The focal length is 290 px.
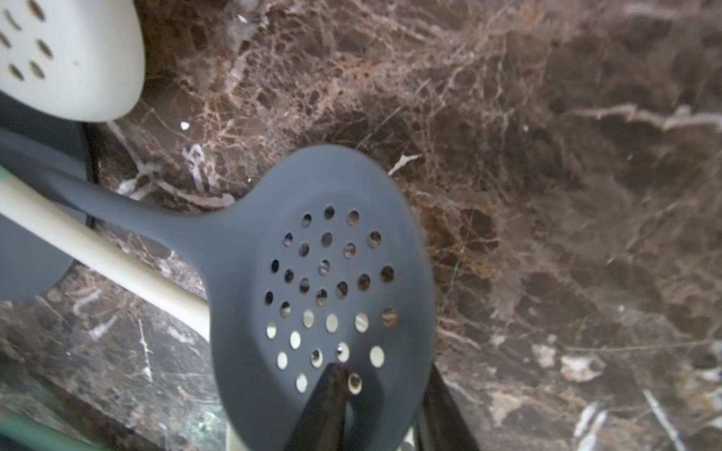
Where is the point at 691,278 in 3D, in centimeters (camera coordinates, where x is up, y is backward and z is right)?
(-1.9, -10.4, 12.7)

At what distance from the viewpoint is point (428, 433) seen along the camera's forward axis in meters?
0.07

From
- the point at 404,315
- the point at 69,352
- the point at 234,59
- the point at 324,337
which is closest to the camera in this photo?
the point at 404,315

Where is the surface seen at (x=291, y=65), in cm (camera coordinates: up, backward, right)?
(6.3, -12.2, -2.9)

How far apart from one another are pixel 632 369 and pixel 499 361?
52 mm

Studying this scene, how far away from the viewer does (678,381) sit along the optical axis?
0.367ft

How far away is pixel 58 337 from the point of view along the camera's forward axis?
18.0 cm

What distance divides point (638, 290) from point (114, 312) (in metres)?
0.25

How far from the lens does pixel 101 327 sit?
0.565ft

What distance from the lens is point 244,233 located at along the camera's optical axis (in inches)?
4.85

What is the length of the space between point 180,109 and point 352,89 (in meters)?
0.08

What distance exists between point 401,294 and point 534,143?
76 millimetres

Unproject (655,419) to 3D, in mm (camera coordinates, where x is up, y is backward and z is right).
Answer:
(-75, -117, 123)

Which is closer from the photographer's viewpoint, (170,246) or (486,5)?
(486,5)

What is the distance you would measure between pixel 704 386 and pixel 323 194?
0.17 metres

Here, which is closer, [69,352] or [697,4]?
[697,4]

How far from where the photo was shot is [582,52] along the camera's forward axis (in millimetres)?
98

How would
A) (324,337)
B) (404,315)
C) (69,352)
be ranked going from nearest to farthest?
(404,315) → (324,337) → (69,352)

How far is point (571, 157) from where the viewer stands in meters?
0.10

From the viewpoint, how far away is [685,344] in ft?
0.36

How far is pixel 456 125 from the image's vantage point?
11.2cm

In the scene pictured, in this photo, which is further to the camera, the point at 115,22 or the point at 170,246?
the point at 170,246

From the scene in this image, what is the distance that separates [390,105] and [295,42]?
47 mm
